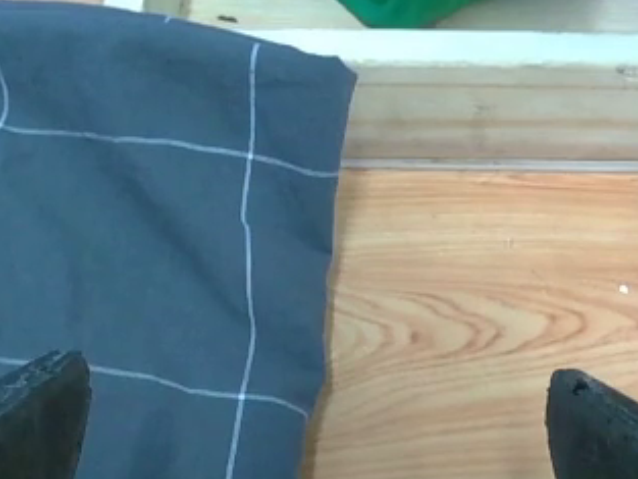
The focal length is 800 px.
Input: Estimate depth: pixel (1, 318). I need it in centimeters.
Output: approx. 21.7 cm
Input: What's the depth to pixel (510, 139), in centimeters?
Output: approx. 28.7 cm
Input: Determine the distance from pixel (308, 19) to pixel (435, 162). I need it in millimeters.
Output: approx. 92 mm
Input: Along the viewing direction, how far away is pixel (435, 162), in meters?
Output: approx. 0.296 m
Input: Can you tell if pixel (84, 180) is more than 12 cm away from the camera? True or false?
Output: true
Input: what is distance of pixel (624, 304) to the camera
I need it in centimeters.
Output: approx. 26.4 cm
